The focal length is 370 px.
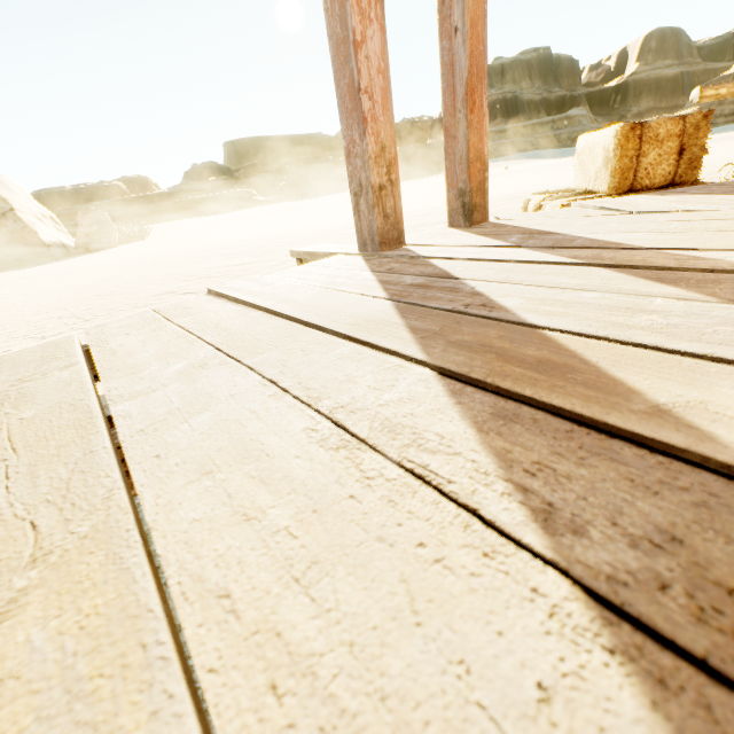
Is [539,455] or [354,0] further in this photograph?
[354,0]

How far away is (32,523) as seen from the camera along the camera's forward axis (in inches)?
17.6

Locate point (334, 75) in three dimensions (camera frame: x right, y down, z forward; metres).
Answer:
(-0.14, -1.26, 1.58)

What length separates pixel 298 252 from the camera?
2.32 meters

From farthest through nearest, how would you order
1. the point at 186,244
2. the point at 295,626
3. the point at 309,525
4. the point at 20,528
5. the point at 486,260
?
the point at 186,244
the point at 486,260
the point at 20,528
the point at 309,525
the point at 295,626

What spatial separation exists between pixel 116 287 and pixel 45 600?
599 centimetres

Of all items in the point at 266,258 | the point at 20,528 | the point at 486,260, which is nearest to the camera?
the point at 20,528

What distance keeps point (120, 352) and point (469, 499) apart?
1.01 metres

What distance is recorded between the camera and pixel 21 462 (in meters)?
0.58

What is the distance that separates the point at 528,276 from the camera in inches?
41.5

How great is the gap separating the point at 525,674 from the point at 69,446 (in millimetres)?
690

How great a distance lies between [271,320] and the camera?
1.05 meters

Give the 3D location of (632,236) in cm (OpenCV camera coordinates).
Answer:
(94, -46, 130)

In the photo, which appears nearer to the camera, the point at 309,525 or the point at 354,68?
the point at 309,525

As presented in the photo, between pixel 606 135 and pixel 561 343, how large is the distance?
274 centimetres

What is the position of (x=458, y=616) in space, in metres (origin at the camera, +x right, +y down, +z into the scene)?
(0.07, 0.19, 0.28)

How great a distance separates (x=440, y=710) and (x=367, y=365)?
0.51 m

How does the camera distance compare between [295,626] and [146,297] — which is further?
[146,297]

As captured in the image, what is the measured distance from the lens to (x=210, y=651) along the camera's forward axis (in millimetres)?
282

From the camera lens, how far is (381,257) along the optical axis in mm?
1692

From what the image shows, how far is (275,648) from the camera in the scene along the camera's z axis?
0.91 feet

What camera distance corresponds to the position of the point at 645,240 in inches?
48.5

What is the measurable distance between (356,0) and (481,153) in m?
0.97
